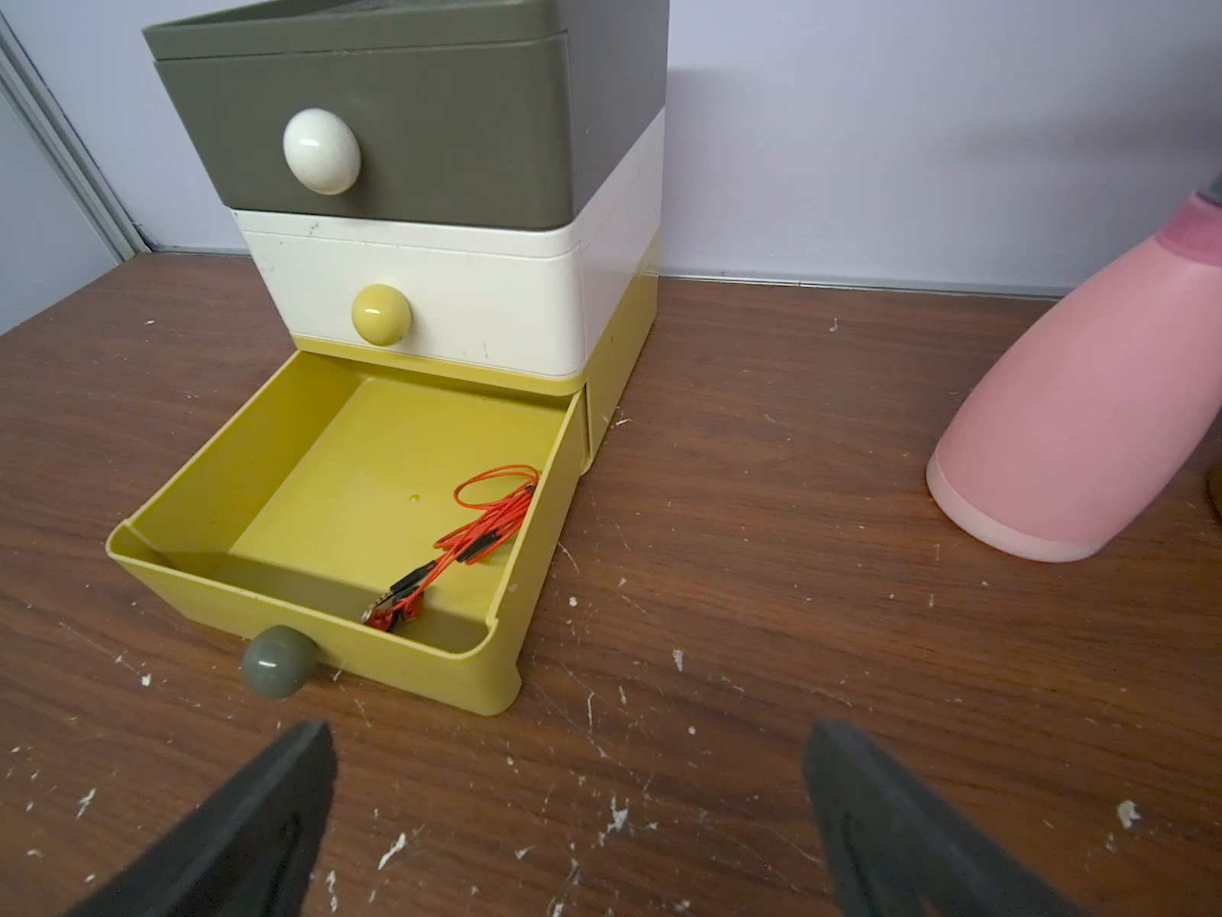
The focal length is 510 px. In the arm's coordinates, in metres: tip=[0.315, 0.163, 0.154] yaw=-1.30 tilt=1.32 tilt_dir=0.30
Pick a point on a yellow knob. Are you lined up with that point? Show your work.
Yellow knob: at (380, 307)
Spot straight below the gripper: below the image
Error right in the image: about -0.088 m
Error up in the image: about 0.203 m
Image right, in the arm's axes = (cos(yaw), sin(yaw)) = (cos(-1.30), sin(-1.30)) = (0.267, -0.964)
Image up, in the arm's axes = (-sin(yaw), cos(yaw)) = (0.964, 0.267)
Move = error right * image right + error up * image up = -0.088 * (0.267, -0.964) + 0.203 * (0.964, 0.267) = (0.172, 0.139) m
Target = tip + move = (0.315, 0.163) + (0.172, 0.139) = (0.487, 0.302) m
Length of the move = sqrt(0.172^2 + 0.139^2) = 0.221 m
Lined up (within 0.02 m)? 0.221 >= 0.02, so no
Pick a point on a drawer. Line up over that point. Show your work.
Drawer: at (308, 504)
Spot straight below the gripper: below the image
Error right in the image: about -0.170 m
Error up in the image: about 0.190 m
Image right, in the arm's axes = (cos(yaw), sin(yaw)) = (cos(-1.30), sin(-1.30)) = (0.267, -0.964)
Image up, in the arm's axes = (-sin(yaw), cos(yaw)) = (0.964, 0.267)
Move = error right * image right + error up * image up = -0.170 * (0.267, -0.964) + 0.190 * (0.964, 0.267) = (0.138, 0.215) m
Target = tip + move = (0.315, 0.163) + (0.138, 0.215) = (0.453, 0.378) m
Length of the move = sqrt(0.138^2 + 0.215^2) = 0.255 m
Lined up to begin with (within 0.02 m)? 0.255 >= 0.02, so no
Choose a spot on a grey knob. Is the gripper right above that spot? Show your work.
Grey knob: at (278, 660)
Spot straight below the gripper: below the image
Error right in the image: about -0.130 m
Error up in the image: about 0.074 m
Image right, in the arm's axes = (cos(yaw), sin(yaw)) = (cos(-1.30), sin(-1.30)) = (0.267, -0.964)
Image up, in the arm's axes = (-sin(yaw), cos(yaw)) = (0.964, 0.267)
Move = error right * image right + error up * image up = -0.130 * (0.267, -0.964) + 0.074 * (0.964, 0.267) = (0.037, 0.145) m
Target = tip + move = (0.315, 0.163) + (0.037, 0.145) = (0.352, 0.308) m
Length of the move = sqrt(0.037^2 + 0.145^2) = 0.150 m
Lined up (within 0.02 m)? 0.150 >= 0.02, so no
